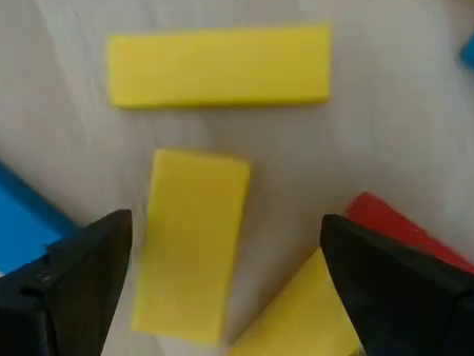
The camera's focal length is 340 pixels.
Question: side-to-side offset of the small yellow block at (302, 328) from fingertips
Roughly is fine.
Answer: For the small yellow block at (302, 328): 23 millimeters right.

